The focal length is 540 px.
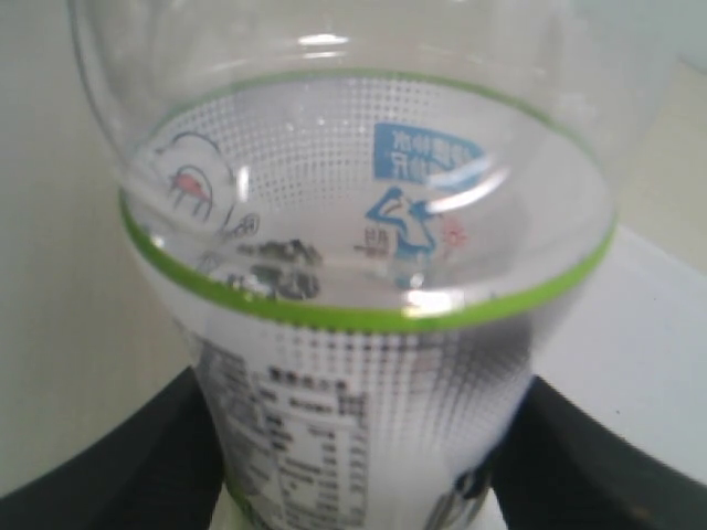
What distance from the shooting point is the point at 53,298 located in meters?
0.224

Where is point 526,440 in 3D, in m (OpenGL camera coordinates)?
(0.030, -0.034, -0.094)

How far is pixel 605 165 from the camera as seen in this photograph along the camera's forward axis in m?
0.351

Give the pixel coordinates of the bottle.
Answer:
(366,298)

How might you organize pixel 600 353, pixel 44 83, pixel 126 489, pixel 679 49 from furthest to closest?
pixel 679 49 → pixel 44 83 → pixel 600 353 → pixel 126 489

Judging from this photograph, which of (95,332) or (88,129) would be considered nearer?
(95,332)

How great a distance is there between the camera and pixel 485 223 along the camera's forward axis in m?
0.287

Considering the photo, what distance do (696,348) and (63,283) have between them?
0.275 metres

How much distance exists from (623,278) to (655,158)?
13.4cm

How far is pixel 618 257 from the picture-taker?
0.924ft

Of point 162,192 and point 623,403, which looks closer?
point 623,403

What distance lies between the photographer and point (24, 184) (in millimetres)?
272

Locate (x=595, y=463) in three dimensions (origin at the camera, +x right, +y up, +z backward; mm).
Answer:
(34, -30, -76)

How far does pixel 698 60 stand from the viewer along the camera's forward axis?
48.9cm

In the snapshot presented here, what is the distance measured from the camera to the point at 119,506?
66 mm

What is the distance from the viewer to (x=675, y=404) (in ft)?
0.721

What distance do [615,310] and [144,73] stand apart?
0.304 meters

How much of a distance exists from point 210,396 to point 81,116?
0.907 ft
